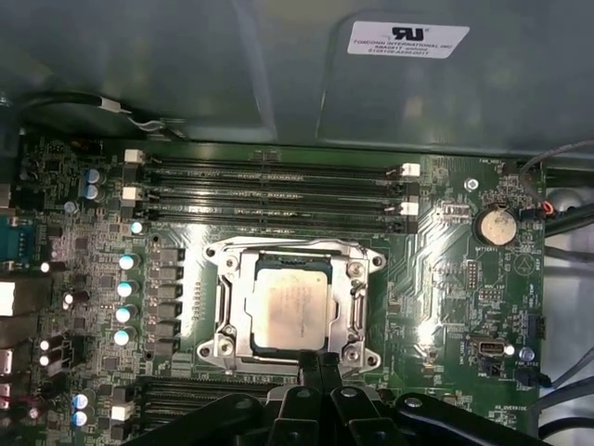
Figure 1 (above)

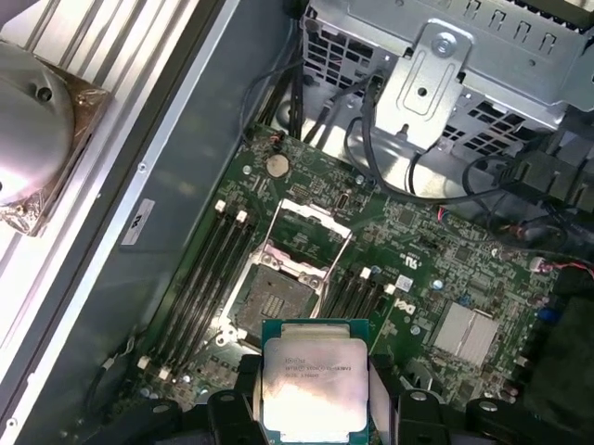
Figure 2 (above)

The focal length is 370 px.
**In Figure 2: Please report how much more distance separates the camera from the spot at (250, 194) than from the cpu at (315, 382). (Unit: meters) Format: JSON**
{"answer_m": 0.179}

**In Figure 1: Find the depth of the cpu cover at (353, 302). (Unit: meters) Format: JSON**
{"answer_m": 0.202}

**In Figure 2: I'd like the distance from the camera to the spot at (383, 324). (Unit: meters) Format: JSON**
{"answer_m": 0.319}

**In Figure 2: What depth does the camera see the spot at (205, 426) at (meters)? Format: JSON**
{"answer_m": 0.101}

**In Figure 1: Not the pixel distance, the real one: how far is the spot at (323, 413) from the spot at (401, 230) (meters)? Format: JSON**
{"answer_m": 0.116}

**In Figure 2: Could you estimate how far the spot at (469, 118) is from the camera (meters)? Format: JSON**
{"answer_m": 0.289}

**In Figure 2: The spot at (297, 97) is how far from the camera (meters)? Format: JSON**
{"answer_m": 0.340}

